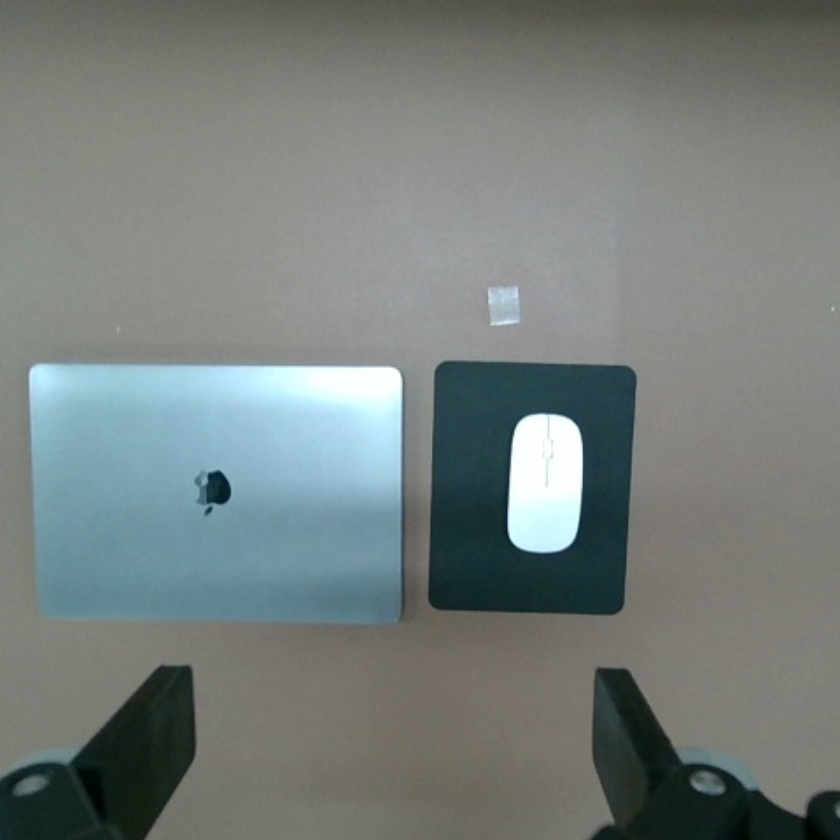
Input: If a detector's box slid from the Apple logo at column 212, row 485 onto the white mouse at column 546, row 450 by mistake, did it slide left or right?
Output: Right.
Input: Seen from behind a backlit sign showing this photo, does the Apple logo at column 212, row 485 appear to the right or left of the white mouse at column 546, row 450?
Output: Right.
